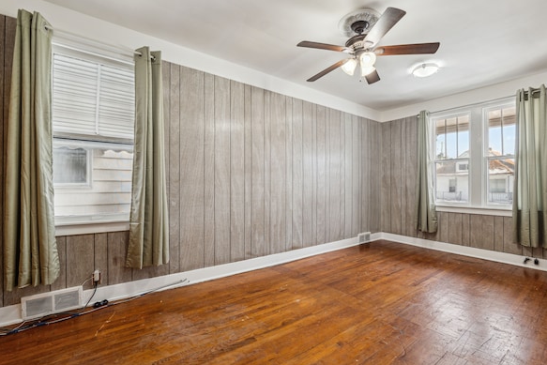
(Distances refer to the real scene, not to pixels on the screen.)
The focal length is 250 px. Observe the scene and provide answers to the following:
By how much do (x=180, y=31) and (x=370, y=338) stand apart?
3.23m

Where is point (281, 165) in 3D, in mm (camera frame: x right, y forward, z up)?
(128, 3650, 244)

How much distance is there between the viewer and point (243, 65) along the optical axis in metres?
3.27

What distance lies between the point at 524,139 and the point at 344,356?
3.78 meters

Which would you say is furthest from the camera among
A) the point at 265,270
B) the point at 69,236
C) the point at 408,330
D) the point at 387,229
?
the point at 387,229

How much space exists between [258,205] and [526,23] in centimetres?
332

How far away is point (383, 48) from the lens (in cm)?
212

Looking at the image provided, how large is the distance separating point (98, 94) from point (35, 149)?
76cm

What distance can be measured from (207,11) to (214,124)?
1.15 metres

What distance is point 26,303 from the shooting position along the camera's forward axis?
6.84 feet

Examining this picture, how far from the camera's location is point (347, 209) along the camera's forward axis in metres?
4.53

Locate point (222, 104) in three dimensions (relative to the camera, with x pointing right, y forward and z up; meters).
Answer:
(-0.62, 3.12, 0.96)

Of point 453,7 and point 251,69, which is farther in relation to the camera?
point 251,69

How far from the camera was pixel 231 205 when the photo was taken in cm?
317

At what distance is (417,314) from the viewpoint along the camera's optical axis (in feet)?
7.04

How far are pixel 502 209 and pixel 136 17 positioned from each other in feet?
17.1

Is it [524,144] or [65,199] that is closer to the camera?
[65,199]

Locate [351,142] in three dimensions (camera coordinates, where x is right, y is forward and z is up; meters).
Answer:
(1.46, 4.65, 0.75)

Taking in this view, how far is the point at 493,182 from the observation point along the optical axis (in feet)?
12.4

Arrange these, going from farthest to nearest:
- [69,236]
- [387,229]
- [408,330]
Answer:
[387,229] → [69,236] → [408,330]

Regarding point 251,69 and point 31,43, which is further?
point 251,69

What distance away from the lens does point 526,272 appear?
3139 mm

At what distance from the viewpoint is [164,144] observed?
2722 mm
